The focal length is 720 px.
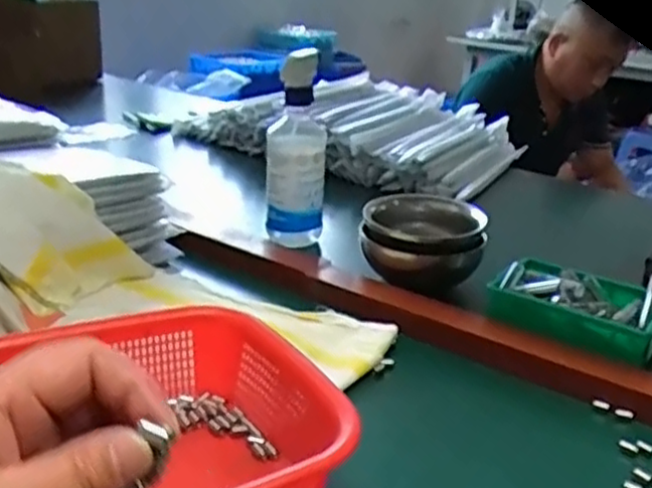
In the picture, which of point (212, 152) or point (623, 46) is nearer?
point (212, 152)

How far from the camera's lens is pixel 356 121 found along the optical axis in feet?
3.857

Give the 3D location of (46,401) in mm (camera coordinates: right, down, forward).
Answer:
(-93, 53, 240)

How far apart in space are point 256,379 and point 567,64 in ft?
4.946

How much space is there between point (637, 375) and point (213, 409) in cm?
36.5

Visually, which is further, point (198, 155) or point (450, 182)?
point (198, 155)

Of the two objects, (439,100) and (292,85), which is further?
(439,100)

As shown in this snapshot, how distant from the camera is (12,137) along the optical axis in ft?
2.703

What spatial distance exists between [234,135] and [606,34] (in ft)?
3.402

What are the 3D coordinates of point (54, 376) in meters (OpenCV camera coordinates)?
(-0.090, 0.044, 0.240)

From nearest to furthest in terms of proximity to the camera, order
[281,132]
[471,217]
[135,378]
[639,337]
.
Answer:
[135,378], [639,337], [471,217], [281,132]

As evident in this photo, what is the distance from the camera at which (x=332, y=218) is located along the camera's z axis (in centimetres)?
113.7

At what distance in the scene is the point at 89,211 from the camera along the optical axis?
700mm

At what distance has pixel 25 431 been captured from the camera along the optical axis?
0.238 m

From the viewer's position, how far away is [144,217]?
0.768m

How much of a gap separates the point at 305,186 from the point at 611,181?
1.464m

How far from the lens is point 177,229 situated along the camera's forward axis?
81.6cm

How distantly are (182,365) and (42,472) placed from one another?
320 millimetres

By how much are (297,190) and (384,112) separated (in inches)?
17.91

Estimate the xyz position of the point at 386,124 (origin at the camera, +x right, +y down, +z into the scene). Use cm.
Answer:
(10.0, -19.7, 118.7)

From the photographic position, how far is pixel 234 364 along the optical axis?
1.732 ft

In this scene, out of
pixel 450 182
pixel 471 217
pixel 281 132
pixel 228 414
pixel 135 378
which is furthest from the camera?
pixel 450 182

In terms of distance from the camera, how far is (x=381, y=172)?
1089mm
